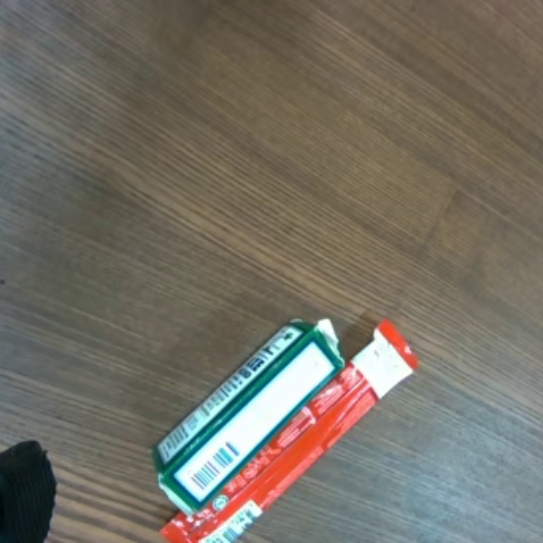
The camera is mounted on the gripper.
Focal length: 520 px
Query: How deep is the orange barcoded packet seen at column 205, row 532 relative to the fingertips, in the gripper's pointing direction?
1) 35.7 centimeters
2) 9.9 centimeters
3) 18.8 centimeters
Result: 2) 9.9 centimeters
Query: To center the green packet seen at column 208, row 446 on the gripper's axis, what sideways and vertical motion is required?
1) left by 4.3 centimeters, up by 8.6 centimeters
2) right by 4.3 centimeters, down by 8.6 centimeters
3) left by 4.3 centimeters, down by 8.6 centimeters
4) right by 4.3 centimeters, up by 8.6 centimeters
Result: 3) left by 4.3 centimeters, down by 8.6 centimeters
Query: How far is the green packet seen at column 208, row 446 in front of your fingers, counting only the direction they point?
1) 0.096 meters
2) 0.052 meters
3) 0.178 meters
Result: 1) 0.096 meters
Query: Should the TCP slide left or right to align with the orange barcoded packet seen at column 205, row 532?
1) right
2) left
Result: 2) left
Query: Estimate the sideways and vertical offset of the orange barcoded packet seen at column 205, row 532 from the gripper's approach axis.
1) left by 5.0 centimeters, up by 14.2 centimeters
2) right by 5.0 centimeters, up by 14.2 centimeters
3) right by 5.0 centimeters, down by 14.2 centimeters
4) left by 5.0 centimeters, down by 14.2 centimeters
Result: 4) left by 5.0 centimeters, down by 14.2 centimeters
